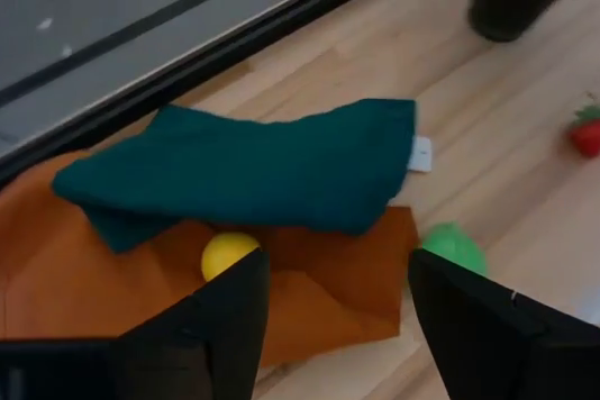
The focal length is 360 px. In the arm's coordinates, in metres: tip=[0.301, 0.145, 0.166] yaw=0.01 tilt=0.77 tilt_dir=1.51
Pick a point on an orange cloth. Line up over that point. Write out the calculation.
Orange cloth: at (317, 281)
Going straight down, the gripper lands at: (310, 322)
Error right in the image ≈ 0.006 m
Error up in the image ≈ 0.032 m
Image right, in the arm's axes = (cos(yaw), sin(yaw)) = (cos(0.01), sin(0.01)) = (1.000, 0.010)
Image up, in the arm's axes = (-sin(yaw), cos(yaw)) = (-0.010, 1.000)
Move = error right × image right + error up × image up = 0.006 × (1.000, 0.010) + 0.032 × (-0.010, 1.000) = (0.006, 0.032) m
Goal = tip + move = (0.301, 0.145) + (0.006, 0.032) = (0.307, 0.177) m
Distance to move = √(0.006² + 0.032²) = 0.033 m
Already lined up (within 0.02 m)? 0.033 ≥ 0.02, so no
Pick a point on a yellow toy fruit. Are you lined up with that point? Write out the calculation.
Yellow toy fruit: at (228, 253)
Going straight down, the gripper lands at: (310, 322)
Error right in the image ≈ -0.056 m
Error up in the image ≈ 0.043 m
Image right, in the arm's axes = (cos(yaw), sin(yaw)) = (cos(0.01), sin(0.01)) = (1.000, 0.010)
Image up, in the arm's axes = (-sin(yaw), cos(yaw)) = (-0.010, 1.000)
Move = error right × image right + error up × image up = -0.056 × (1.000, 0.010) + 0.043 × (-0.010, 1.000) = (-0.056, 0.042) m
Goal = tip + move = (0.301, 0.145) + (-0.056, 0.042) = (0.245, 0.187) m
Distance to move = √((-0.056)² + 0.042²) = 0.070 m
Lined up (within 0.02 m)? 0.070 ≥ 0.02, so no
